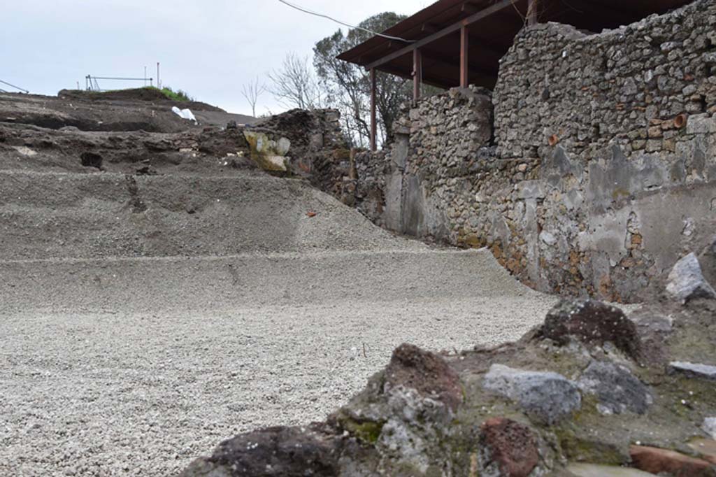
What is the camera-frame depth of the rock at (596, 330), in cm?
210.7
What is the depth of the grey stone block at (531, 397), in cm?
178.2
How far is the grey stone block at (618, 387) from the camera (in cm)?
188.4
